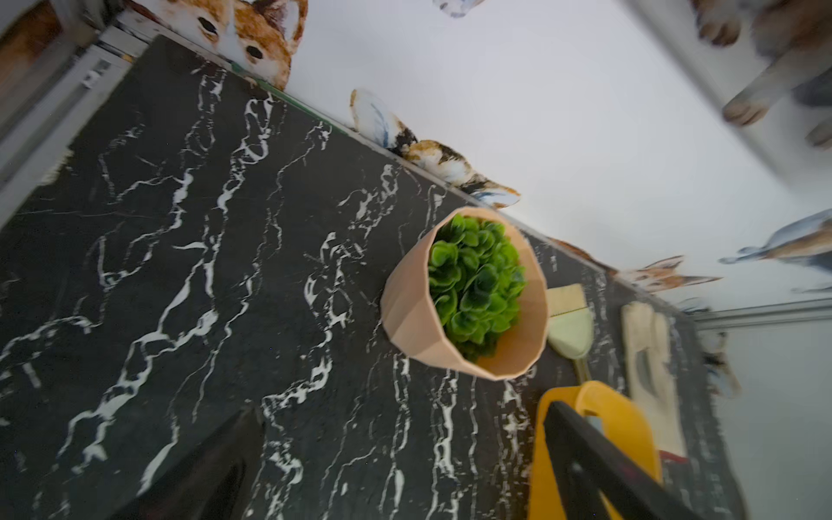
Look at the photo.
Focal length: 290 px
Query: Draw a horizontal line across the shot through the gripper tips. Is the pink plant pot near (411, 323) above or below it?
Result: The pink plant pot near (411, 323) appears above the gripper tips in the shot.
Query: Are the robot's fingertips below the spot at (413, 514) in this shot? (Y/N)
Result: N.
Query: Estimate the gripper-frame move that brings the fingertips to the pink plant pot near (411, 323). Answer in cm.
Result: The fingertips will meet the pink plant pot near (411, 323) after a gripper-frame move of 0.3 cm to the right, 6.7 cm down and 12.6 cm forward.
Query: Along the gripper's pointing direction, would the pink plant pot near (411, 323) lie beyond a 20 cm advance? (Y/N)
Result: N.
